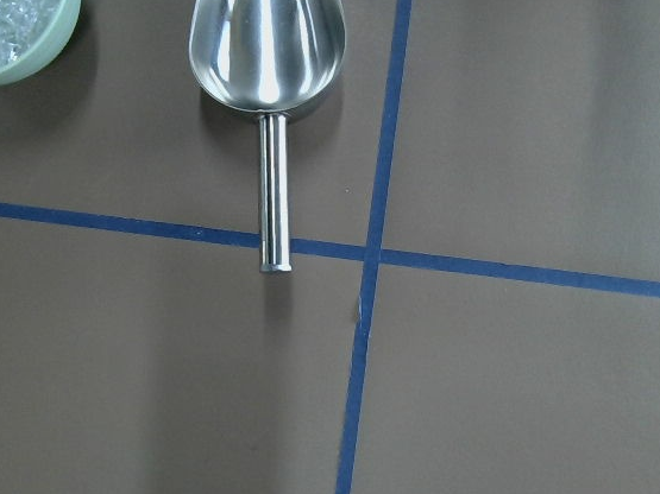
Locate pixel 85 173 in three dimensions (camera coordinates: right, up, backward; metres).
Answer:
(-0.168, 0.050, -0.374)

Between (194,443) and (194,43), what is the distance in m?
0.260

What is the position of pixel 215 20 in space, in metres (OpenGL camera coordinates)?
(-0.073, 0.144, -0.348)

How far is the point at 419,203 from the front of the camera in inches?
14.55

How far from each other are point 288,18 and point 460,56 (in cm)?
11.8

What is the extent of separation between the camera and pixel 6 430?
1.210ft

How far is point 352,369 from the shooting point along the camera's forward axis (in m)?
0.366

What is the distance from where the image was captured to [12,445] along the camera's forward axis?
0.368 metres

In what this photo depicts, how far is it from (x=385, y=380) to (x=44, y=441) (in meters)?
0.235

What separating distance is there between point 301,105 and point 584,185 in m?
0.195

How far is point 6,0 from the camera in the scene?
34.3 cm

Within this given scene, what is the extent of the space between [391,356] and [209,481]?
14.8 cm

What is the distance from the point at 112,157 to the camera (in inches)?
14.75

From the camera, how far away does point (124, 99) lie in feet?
1.233

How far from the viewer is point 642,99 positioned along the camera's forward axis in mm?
369

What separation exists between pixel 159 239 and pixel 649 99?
0.341 metres

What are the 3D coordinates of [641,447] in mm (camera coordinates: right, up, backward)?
(203, -131, -361)

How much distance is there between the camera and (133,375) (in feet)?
1.210
